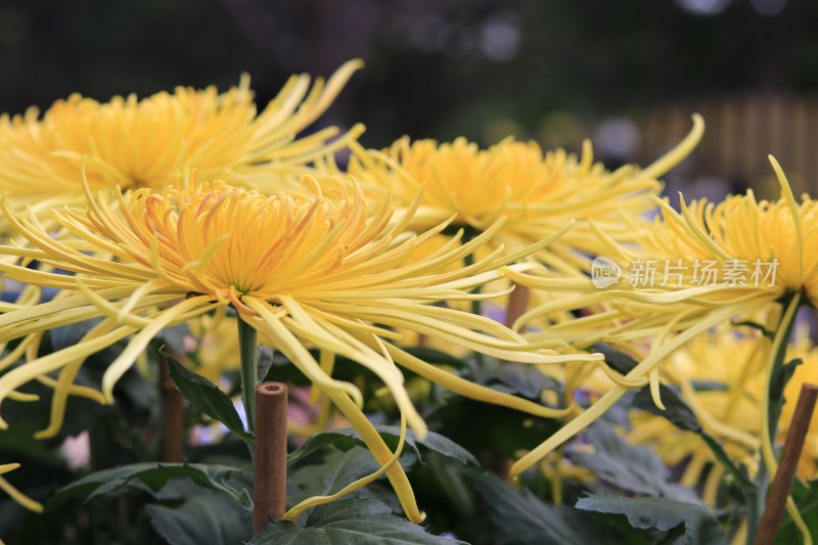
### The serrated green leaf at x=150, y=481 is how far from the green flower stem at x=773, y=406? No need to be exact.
~22 centimeters

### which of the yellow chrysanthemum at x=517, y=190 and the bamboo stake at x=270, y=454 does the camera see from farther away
The yellow chrysanthemum

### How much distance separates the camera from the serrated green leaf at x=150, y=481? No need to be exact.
~49 centimeters

